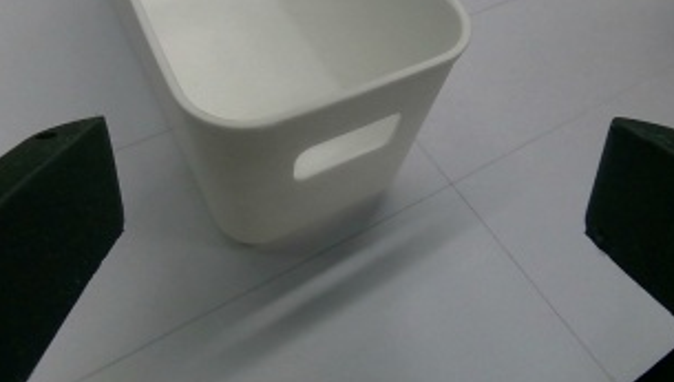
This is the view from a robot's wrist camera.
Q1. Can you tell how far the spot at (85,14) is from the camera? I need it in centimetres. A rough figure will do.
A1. 27 centimeters

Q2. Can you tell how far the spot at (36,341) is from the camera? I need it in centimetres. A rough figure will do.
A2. 7 centimeters

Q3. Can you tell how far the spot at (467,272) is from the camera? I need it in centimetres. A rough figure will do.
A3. 21 centimeters

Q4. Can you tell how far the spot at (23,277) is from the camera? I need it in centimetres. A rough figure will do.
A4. 6 centimeters

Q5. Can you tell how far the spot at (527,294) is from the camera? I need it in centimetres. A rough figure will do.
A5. 21 centimeters

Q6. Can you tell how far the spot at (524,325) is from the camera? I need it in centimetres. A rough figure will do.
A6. 20 centimeters

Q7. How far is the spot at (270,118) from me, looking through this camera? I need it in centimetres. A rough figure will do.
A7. 13 centimeters

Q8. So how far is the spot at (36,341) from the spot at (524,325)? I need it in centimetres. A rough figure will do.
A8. 19 centimeters

